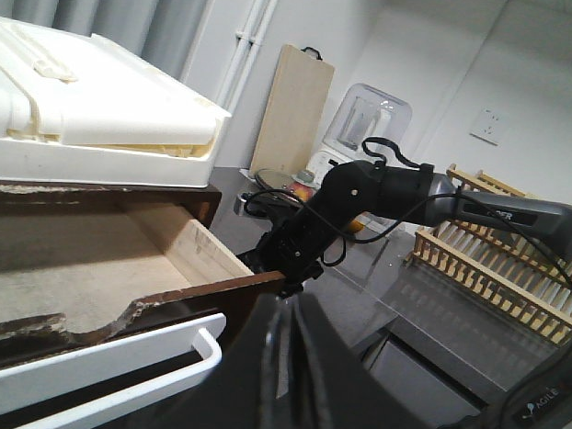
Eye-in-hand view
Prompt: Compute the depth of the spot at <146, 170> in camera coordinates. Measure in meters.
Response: Estimated at 0.37 m.

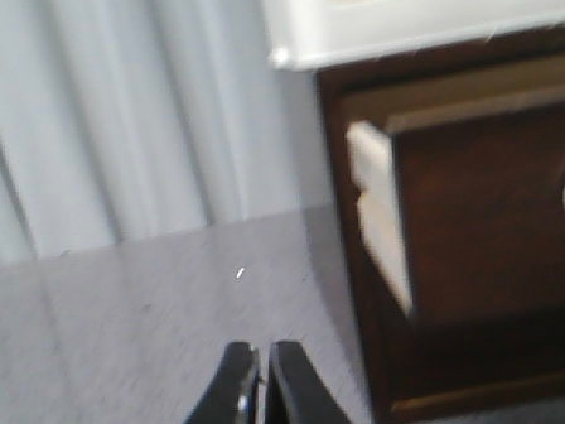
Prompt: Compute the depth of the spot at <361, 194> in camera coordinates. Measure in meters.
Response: Estimated at 0.29 m.

